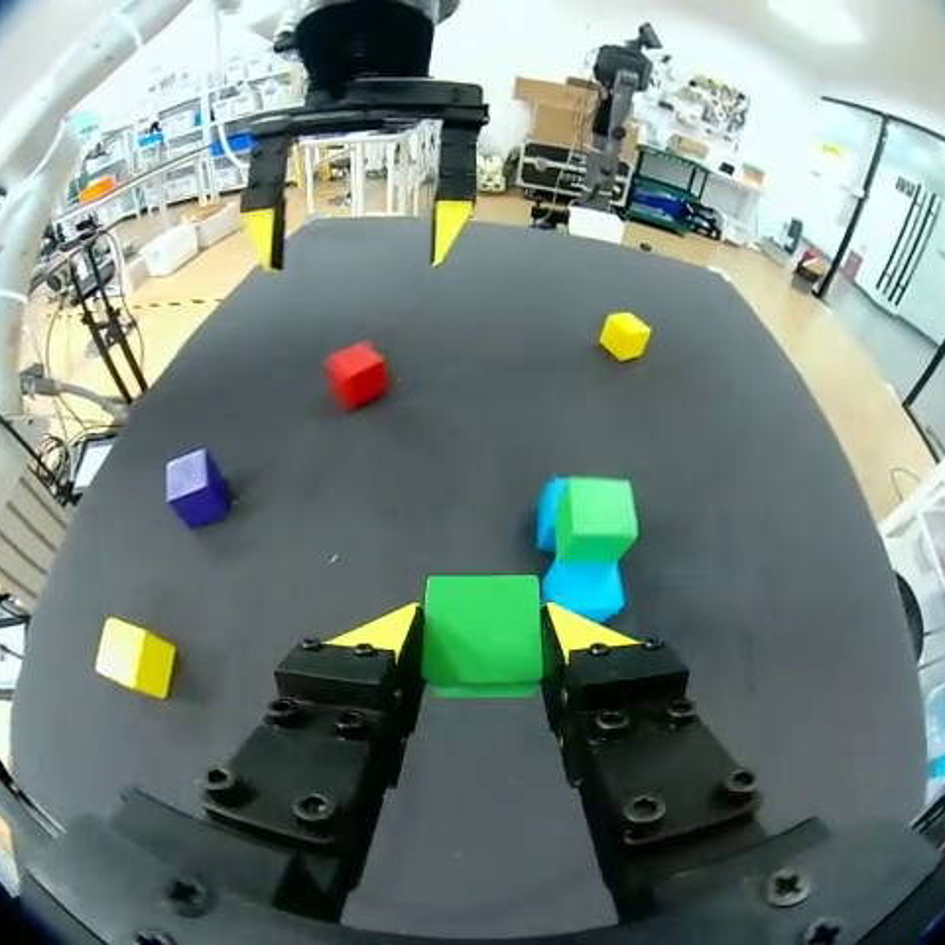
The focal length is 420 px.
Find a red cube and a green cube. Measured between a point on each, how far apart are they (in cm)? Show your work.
Red cube: pixel (355, 369), depth ≈ 26.2 cm
Green cube: pixel (595, 530), depth ≈ 17.2 cm
Gap in the image plane ≈ 16.4 cm
Depth gap = 26.2 - 17.2 = 9.0 cm
Straight-line distance = √(gap in the image plane² + depth gap²) = √(16.4² + 9.0²) = 18.7 cm
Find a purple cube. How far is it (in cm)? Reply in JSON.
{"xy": [197, 491], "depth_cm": 18.7}
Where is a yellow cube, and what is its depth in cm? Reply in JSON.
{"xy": [627, 335], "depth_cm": 33.9}
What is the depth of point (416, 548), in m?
0.219
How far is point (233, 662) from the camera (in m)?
0.160
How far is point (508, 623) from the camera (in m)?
0.096
